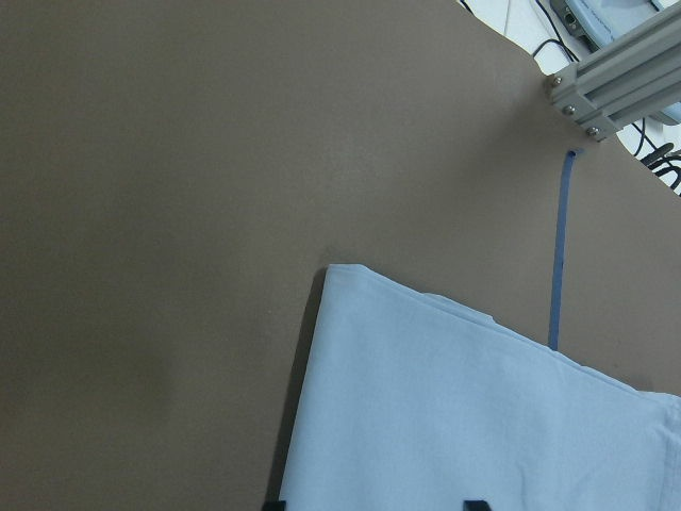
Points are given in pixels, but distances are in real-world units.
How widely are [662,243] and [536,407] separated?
252 millimetres

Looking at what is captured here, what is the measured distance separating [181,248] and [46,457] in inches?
3.70

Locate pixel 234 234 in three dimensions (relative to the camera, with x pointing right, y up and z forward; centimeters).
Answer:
(-5.1, 1.1, 23.5)

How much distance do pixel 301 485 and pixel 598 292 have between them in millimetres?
282

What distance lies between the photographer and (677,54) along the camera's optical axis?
33.9 centimetres

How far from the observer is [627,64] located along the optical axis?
357 mm

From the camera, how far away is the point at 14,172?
193mm

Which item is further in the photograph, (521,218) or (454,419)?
(521,218)

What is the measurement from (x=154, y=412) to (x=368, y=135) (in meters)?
0.191

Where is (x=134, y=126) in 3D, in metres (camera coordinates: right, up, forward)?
(-0.093, 0.060, 0.223)

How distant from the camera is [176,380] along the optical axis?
0.205m

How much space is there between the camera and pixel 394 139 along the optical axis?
0.307 meters

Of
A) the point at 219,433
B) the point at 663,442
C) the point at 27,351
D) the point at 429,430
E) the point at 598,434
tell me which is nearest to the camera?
the point at 27,351

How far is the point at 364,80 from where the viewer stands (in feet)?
1.005

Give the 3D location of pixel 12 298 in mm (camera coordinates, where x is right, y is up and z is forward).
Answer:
(-121, -15, 182)

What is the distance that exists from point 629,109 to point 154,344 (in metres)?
0.388

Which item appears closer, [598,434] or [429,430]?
[429,430]

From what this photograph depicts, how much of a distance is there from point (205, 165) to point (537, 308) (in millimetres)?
238

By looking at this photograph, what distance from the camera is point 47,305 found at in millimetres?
188

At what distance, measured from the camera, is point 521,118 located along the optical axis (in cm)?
38.6

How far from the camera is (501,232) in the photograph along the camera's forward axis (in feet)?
1.114

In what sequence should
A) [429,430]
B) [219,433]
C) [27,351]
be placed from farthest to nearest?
[429,430]
[219,433]
[27,351]
